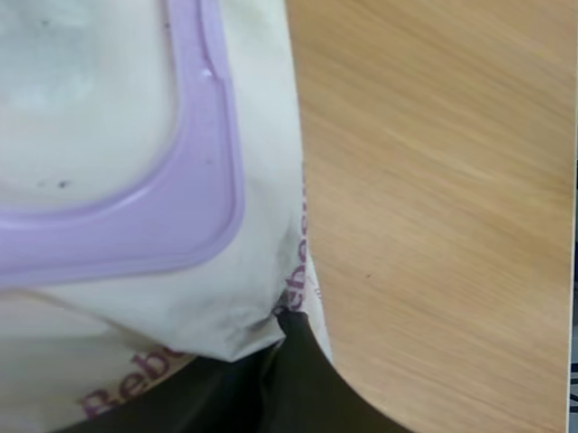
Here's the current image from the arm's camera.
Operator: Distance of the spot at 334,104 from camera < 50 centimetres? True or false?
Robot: true
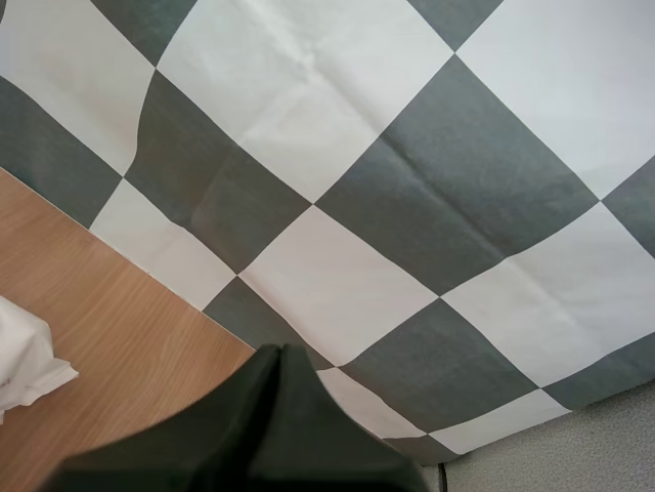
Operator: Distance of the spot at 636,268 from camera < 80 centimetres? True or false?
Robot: true
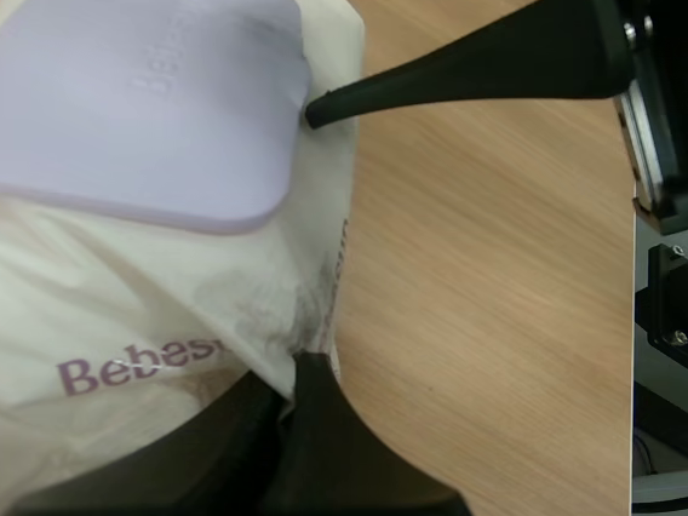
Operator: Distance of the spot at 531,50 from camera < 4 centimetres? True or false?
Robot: false
